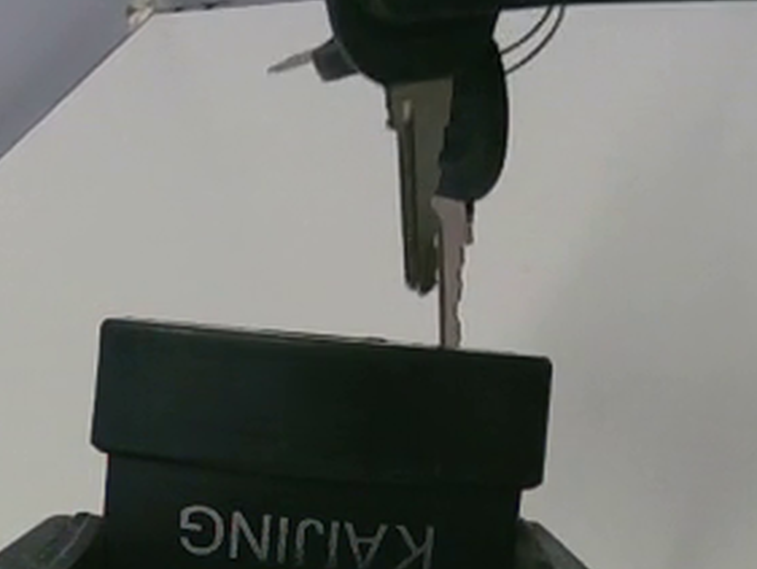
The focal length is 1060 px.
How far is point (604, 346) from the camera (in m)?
0.39
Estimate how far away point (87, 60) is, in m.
0.78
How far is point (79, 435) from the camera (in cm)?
43.9
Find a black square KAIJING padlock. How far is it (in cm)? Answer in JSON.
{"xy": [311, 492], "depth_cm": 12.8}
